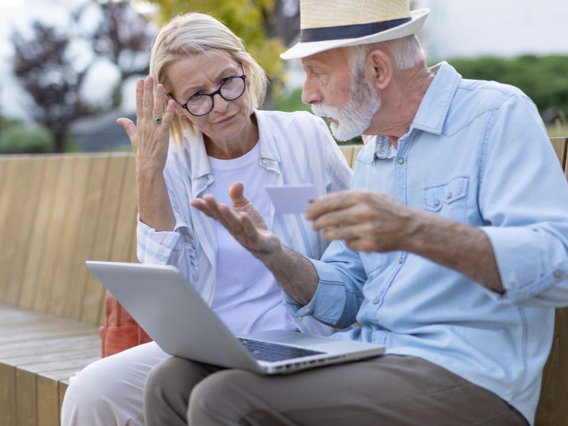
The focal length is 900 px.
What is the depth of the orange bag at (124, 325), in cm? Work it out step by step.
Edge pixels: (108, 292), (108, 356)
Actual span: about 21.0 cm
Apparent span = 356 - 292 = 64 px
Distance from the camera = focal length * actual span / apparent span = 900 * 21.0 / 64 = 295.3 cm
